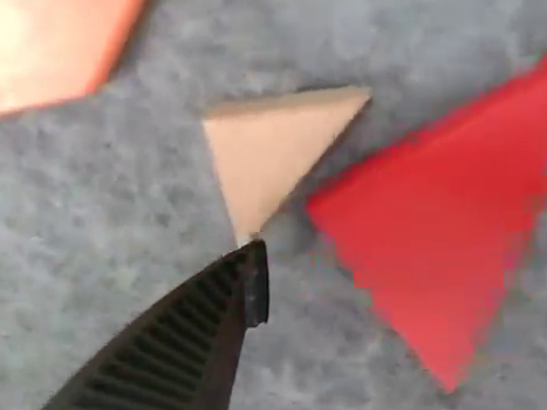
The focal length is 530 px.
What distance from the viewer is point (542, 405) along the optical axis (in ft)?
0.49

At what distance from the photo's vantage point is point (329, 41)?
104 millimetres

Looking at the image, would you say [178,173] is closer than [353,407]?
Yes

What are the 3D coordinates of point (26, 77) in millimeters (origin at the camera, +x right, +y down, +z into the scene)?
(-48, -25, 106)

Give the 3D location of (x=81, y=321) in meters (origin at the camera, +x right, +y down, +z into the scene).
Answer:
(-0.051, 0.031, 0.146)

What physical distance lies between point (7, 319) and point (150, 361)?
0.08 m

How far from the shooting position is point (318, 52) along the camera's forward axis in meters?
0.10

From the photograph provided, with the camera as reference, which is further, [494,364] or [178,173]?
[494,364]

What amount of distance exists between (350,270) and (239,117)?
5.0 cm

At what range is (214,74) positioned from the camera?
110mm

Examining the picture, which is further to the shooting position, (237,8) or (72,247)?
(72,247)

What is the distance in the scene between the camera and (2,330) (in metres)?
0.15

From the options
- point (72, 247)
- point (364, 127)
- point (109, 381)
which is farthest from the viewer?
point (72, 247)

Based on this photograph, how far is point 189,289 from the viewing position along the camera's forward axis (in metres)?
0.10

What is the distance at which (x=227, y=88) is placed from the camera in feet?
0.36

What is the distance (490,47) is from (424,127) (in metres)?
0.02

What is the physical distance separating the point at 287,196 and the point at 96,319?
0.219ft

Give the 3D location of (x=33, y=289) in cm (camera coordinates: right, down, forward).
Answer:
(-6.2, 2.2, 14.2)

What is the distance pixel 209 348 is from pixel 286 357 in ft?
0.18

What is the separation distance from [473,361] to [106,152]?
0.11m

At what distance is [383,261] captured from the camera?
0.12 m

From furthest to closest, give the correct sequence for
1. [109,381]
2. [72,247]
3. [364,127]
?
[72,247]
[364,127]
[109,381]

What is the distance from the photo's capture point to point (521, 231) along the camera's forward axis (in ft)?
0.37
